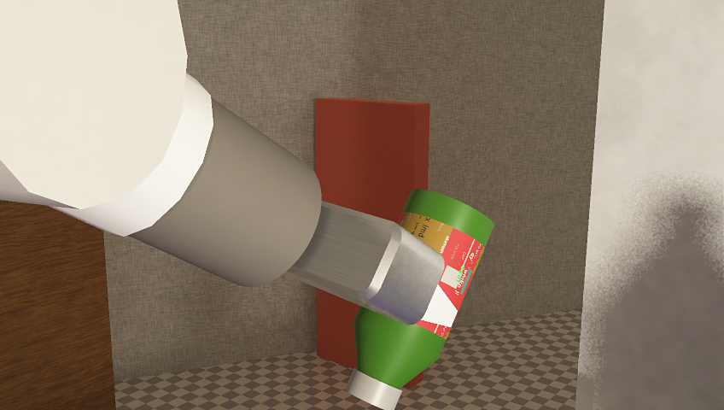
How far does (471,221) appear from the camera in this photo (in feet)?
1.323

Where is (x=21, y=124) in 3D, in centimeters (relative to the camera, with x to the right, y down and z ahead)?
(-8.9, -2.1, 19.0)

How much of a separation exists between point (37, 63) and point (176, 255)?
115 mm

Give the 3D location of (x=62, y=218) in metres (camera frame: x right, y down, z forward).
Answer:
(-1.006, 0.044, 2.431)

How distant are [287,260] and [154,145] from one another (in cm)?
8.6

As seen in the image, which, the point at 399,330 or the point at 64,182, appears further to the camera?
the point at 399,330

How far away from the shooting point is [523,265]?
3.658 m

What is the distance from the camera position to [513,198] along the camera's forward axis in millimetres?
3554

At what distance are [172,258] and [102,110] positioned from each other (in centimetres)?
285.0

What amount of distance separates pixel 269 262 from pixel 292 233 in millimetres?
16

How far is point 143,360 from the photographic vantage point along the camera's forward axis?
3004 mm

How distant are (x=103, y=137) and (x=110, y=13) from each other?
0.037 m

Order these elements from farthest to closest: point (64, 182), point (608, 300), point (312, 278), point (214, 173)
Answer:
point (608, 300)
point (312, 278)
point (214, 173)
point (64, 182)

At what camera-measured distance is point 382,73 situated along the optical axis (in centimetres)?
316.2

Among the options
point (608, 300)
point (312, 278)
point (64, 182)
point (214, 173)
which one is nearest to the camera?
point (64, 182)

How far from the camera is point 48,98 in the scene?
19.7 centimetres

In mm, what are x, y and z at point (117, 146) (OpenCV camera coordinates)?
(-76, -18, 223)

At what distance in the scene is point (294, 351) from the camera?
10.705ft

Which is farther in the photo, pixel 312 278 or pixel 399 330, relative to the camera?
pixel 399 330

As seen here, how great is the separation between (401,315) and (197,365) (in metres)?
2.961

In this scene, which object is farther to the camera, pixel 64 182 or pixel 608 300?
pixel 608 300

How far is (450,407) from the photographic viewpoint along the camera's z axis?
2.771 meters

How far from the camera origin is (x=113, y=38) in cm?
21.7
